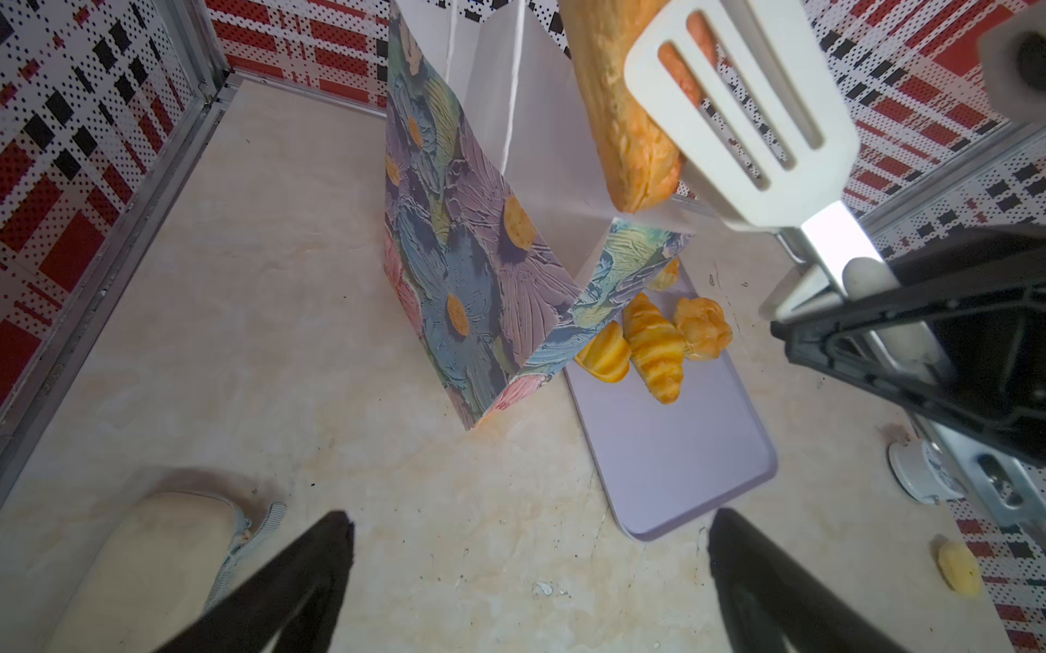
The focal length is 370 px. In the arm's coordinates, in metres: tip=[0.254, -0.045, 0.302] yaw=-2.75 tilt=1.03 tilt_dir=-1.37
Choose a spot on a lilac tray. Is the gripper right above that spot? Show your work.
Lilac tray: pixel (688, 454)
Going straight down, the gripper lands at: (432, 551)
Offset right in the image ≈ 0.302 m
Offset up in the image ≈ 0.097 m
Image right, in the arm's axes = (cos(yaw), sin(yaw)) = (cos(-2.75), sin(-2.75)) = (-0.924, -0.382)
Image up, in the arm's axes = (-sin(yaw), cos(yaw)) = (0.382, -0.924)
Move = offset right × image right + offset up × image up = 0.302 × (-0.924, -0.382) + 0.097 × (0.382, -0.924) = (-0.242, -0.205) m
Target = tip + move = (0.254, -0.045) + (-0.242, -0.205) = (0.012, -0.250) m
Length of the move = √((-0.242)² + (-0.205)²) = 0.317 m
Lined up (within 0.02 m)? 0.317 ≥ 0.02, so no
